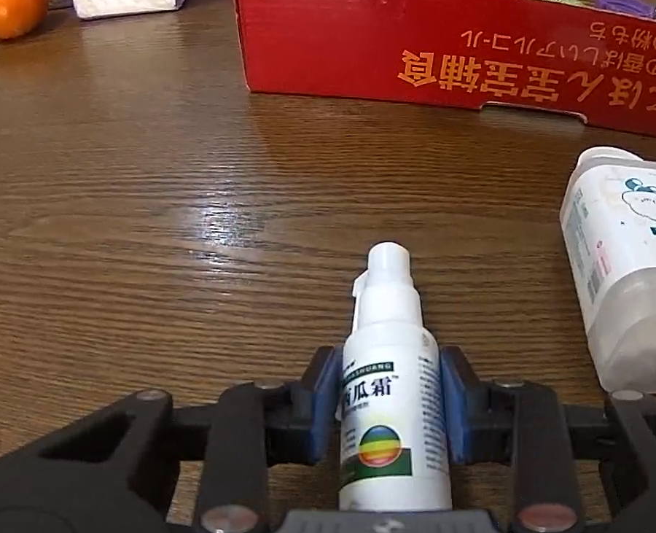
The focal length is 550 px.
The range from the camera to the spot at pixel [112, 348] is 18 centimeters.
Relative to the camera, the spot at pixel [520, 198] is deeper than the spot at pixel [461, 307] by 4 centimeters.
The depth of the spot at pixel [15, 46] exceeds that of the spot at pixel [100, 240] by 16 centimeters.
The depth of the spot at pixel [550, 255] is 21 centimeters.
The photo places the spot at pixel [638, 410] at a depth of 9 centimeters.
